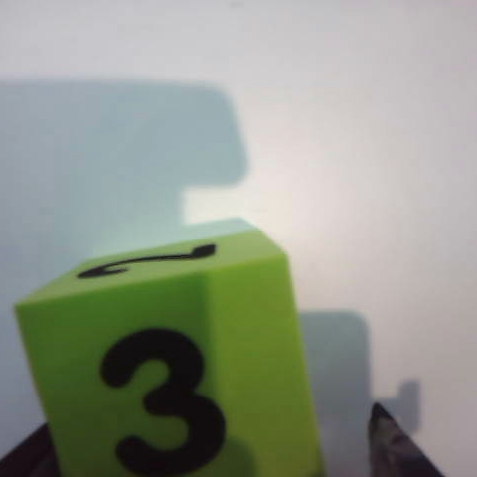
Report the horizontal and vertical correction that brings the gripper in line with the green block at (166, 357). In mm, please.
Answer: left: 9, up: 22
